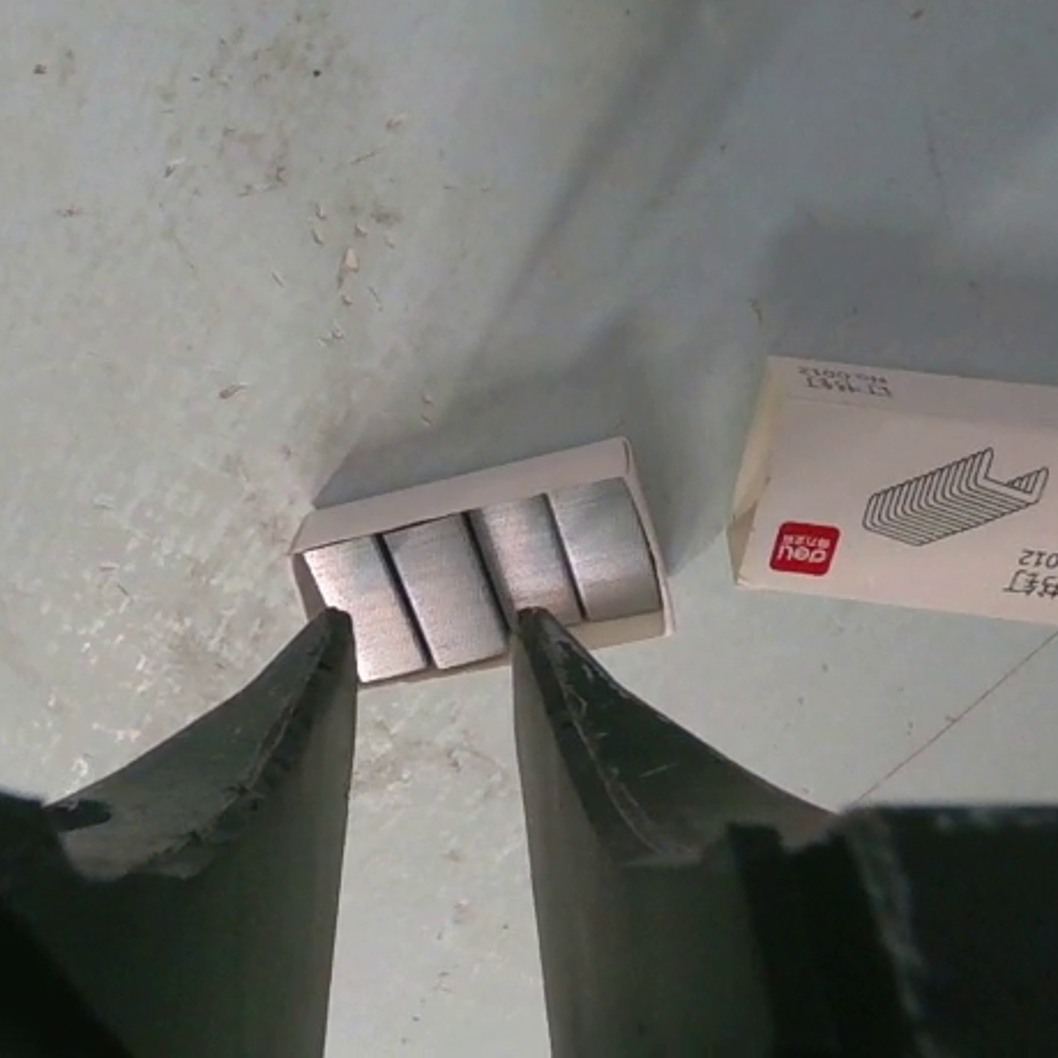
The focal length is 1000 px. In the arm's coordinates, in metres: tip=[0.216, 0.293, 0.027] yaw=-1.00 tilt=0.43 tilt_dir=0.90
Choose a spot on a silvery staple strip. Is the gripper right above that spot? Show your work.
Silvery staple strip: pixel (600, 526)
Spot straight below the gripper: (438, 594)
Gap right in the picture ≈ 0.025 m
Gap up in the picture ≈ 0.013 m
Picture right, in the arm's axes = (cos(yaw), sin(yaw)) = (cos(-1.00), sin(-1.00)) = (0.540, -0.841)
Picture up, in the arm's axes = (-sin(yaw), cos(yaw)) = (0.841, 0.540)
Move = gap right × picture right + gap up × picture up = 0.025 × (0.540, -0.841) + 0.013 × (0.841, 0.540) = (0.024, -0.014) m
Target = tip + move = (0.216, 0.293) + (0.024, -0.014) = (0.240, 0.279) m
Distance to move = √(0.024² + (-0.014)²) = 0.028 m
Lined up (within 0.02 m)? 0.028 ≥ 0.02, so no
